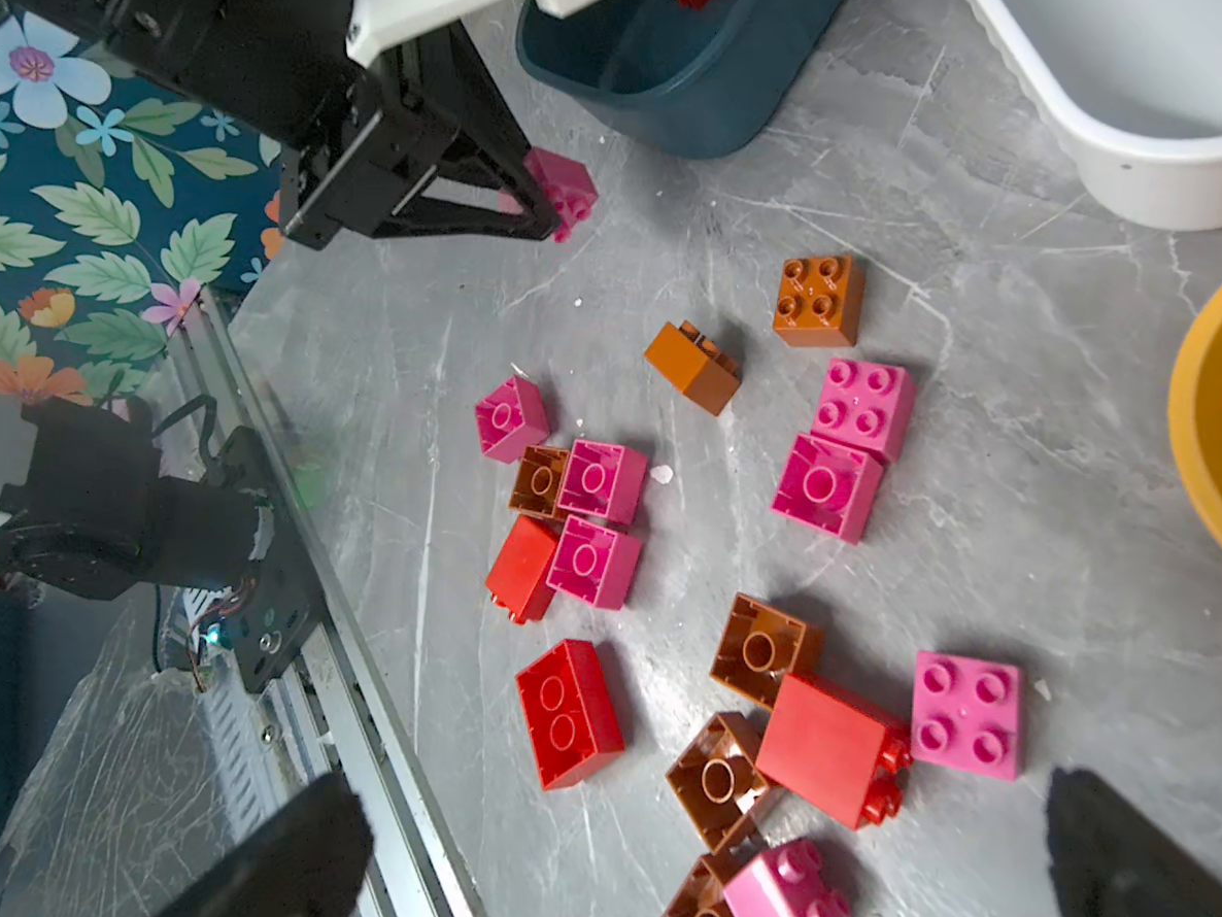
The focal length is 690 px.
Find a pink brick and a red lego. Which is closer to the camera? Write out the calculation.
Pink brick: at (966, 691), depth ≈ 22.2 cm
Red lego: at (562, 686), depth ≈ 30.0 cm
Comparison: 22.2 < 30.0
Answer: pink brick
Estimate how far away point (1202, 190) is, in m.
0.208
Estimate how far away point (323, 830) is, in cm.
8.4
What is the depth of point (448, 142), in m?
0.238
